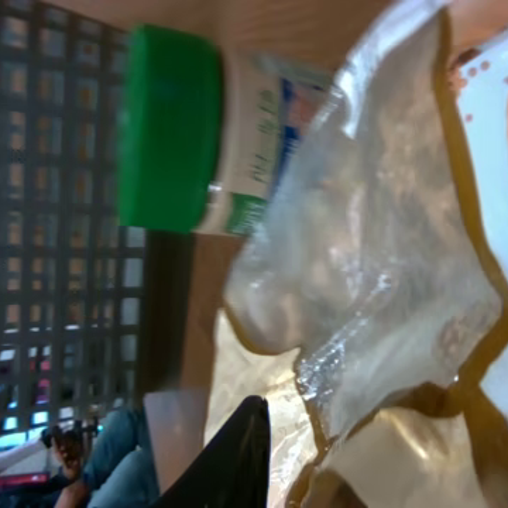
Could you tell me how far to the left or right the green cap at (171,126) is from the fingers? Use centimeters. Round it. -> left: 5 cm
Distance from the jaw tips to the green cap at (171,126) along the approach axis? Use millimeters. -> 85 mm
